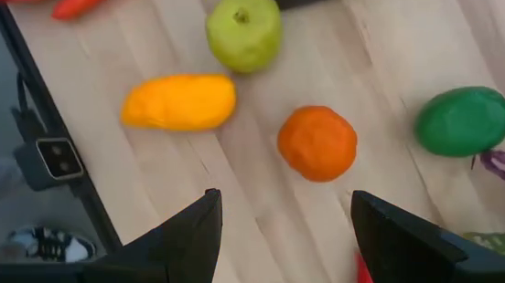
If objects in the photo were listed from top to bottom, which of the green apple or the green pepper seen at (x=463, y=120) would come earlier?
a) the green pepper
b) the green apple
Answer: b) the green apple
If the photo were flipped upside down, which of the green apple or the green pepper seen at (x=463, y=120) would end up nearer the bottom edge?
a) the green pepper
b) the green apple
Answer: b) the green apple
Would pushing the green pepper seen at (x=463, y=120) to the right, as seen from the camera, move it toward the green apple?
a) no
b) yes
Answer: a) no
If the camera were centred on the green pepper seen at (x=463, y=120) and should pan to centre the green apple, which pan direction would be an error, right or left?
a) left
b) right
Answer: b) right
